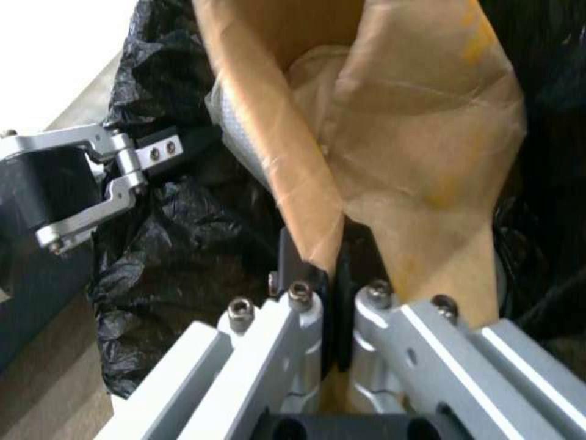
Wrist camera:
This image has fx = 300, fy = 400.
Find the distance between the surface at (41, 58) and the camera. approximately 15.9 in
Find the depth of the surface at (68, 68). approximately 16.3 in
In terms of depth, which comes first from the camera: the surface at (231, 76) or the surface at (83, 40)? the surface at (231, 76)
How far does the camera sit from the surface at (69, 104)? approximately 16.8 in
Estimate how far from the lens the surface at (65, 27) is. approximately 15.8 in
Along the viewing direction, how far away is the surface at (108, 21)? approximately 16.2 in
